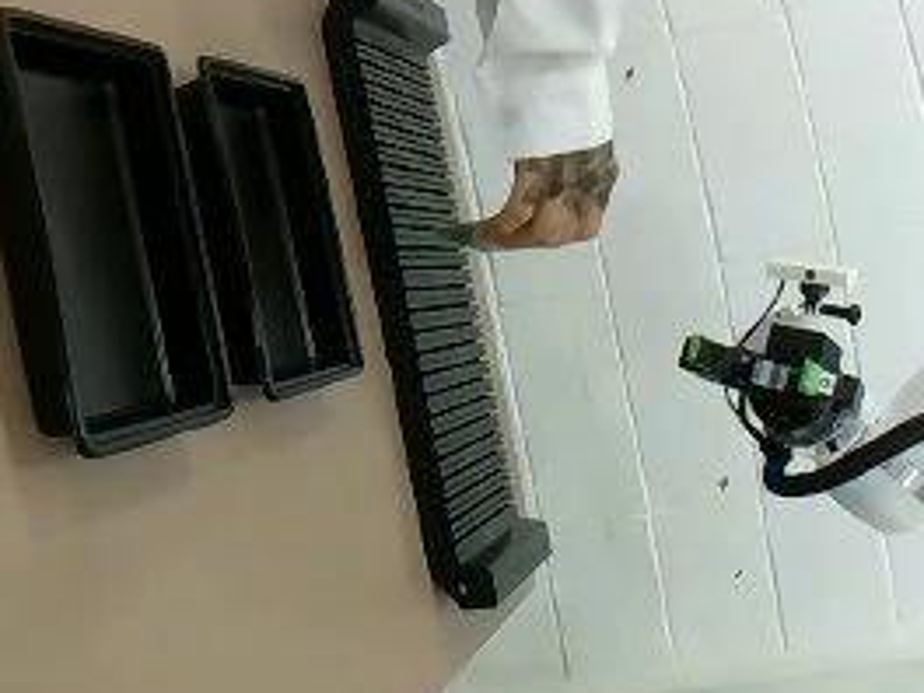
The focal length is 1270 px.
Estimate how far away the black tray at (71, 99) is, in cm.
55.8
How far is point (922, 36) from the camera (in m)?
1.761
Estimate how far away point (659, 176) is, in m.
1.974
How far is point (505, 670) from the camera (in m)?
2.213
